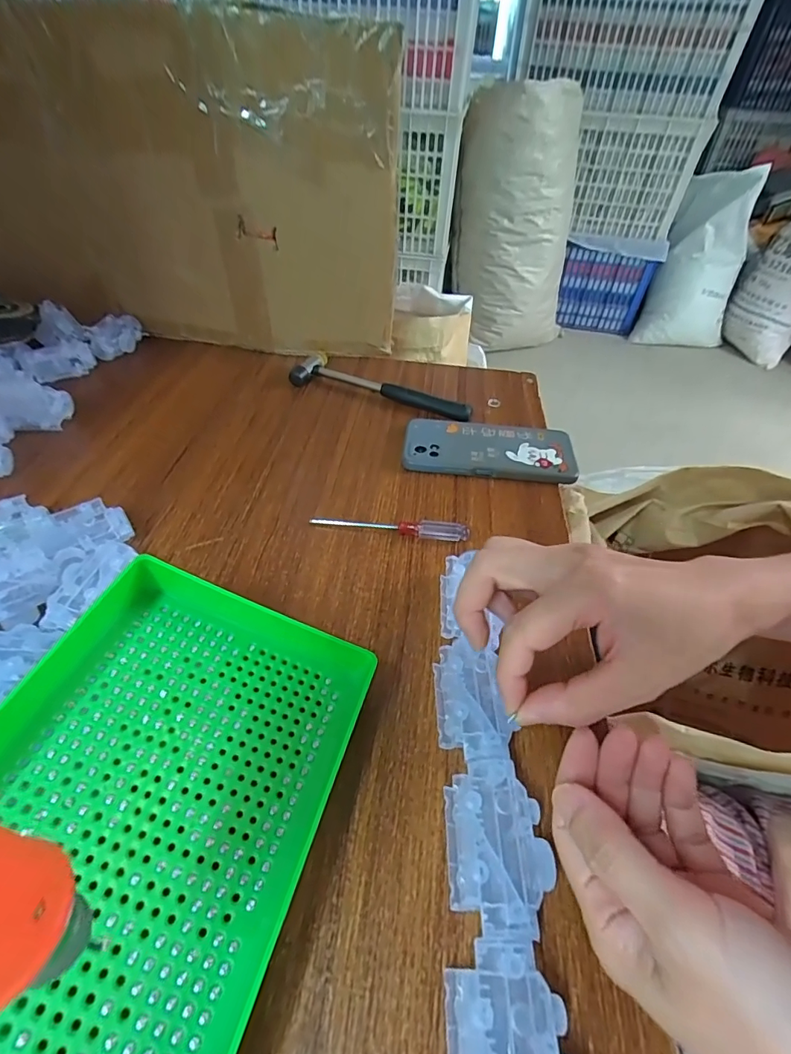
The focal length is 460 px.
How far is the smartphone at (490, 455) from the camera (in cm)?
45.9
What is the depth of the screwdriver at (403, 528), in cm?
37.8
